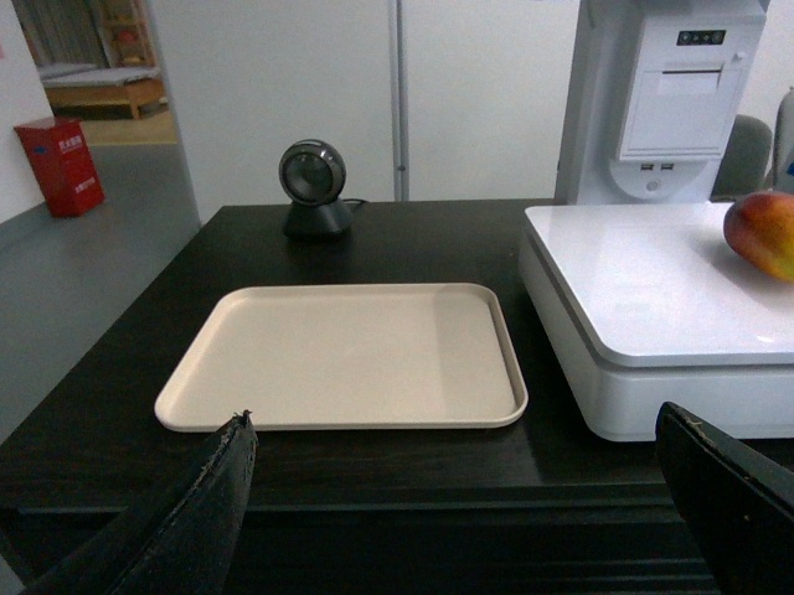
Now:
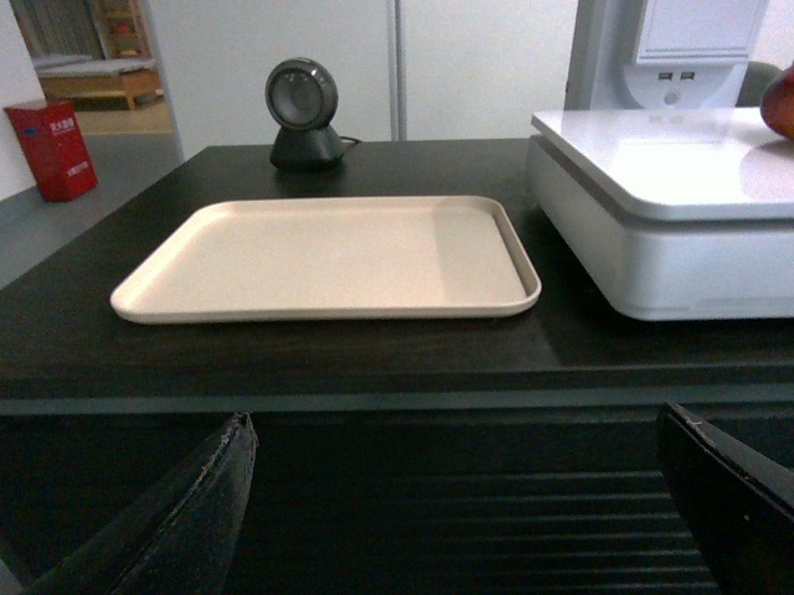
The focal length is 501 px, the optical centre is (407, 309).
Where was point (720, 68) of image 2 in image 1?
[695, 163]
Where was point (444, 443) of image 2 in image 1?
[443, 542]
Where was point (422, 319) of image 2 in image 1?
[425, 428]
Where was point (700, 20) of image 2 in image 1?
[676, 124]
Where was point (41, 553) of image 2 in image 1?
out of view
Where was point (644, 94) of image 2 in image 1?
[628, 182]
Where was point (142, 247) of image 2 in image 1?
[173, 338]
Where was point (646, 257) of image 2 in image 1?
[615, 393]
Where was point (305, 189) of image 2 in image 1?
[317, 266]
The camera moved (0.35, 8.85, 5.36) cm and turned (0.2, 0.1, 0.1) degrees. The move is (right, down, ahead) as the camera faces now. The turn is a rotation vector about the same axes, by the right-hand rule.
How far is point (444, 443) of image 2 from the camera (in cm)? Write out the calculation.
Match in image 1: (443, 542)
Lens distortion: small
Without the rotation = (443, 542) rotated by (-0.2, -0.1, -0.1) degrees = (443, 544)
Parallax in y = 544 − 443 = 101 px
Pixels from centre = 544 − 309 = 235 px
Depth = (focal length × move down − pixels from centre × move ahead) / parallax = (501 × 8.85 − 235 × 5.36) / 101 = (4433.85 − 1259.6) / 101 = 3174.25 / 101 = 31.4 cm
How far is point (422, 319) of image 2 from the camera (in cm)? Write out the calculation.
Match in image 1: (425, 428)
Lens distortion: small
Without the rotation = (425, 428) rotated by (-0.2, -0.1, -0.1) degrees = (424, 430)
Parallax in y = 430 − 319 = 111 px
Pixels from centre = 430 − 309 = 121 px
Depth = (focal length × move down − pixels from centre × move ahead) / parallax = (501 × 8.85 − 121 × 5.36) / 111 = (4433.85 − 648.56) / 111 = 3785.29 / 111 = 34.1 cm
